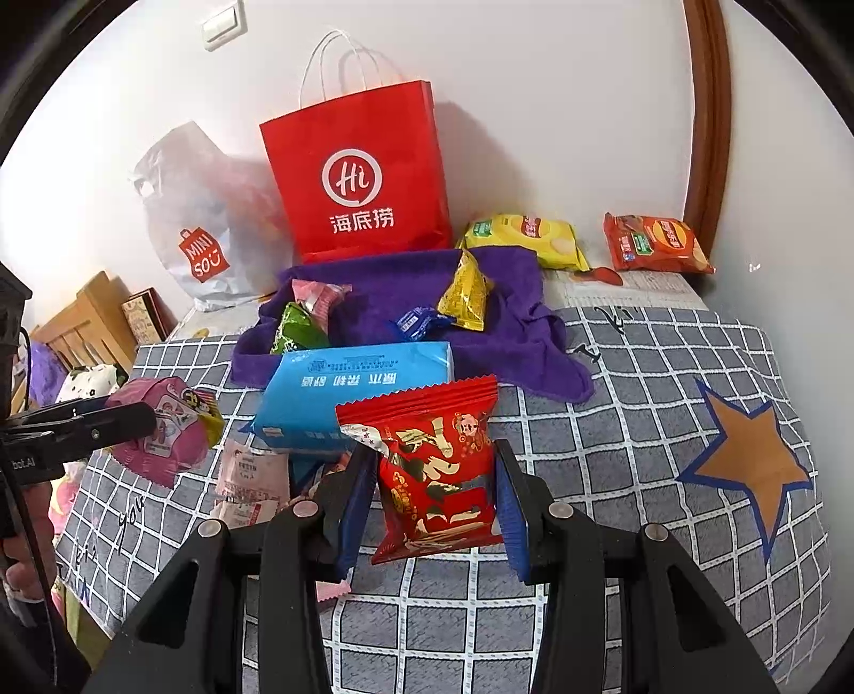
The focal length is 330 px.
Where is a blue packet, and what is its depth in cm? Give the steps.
Position in the image: (422, 319)
Edge pixels: (398, 333), (439, 313)
Size in the image = √((439 − 398)² + (333 − 313)²) = 46 px
True size ≈ 4.9 cm
Depth = focal length × true size ÷ size in the image = 330 × 4.9 ÷ 46 = 35.2 cm
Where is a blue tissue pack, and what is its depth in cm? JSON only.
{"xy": [294, 418], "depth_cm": 22.8}
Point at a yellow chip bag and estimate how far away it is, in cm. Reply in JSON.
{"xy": [550, 239], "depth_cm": 42.7}
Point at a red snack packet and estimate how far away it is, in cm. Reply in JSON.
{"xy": [437, 466], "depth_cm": 9.8}
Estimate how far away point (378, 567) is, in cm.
19.5
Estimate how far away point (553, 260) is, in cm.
41.8
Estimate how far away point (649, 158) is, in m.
0.387
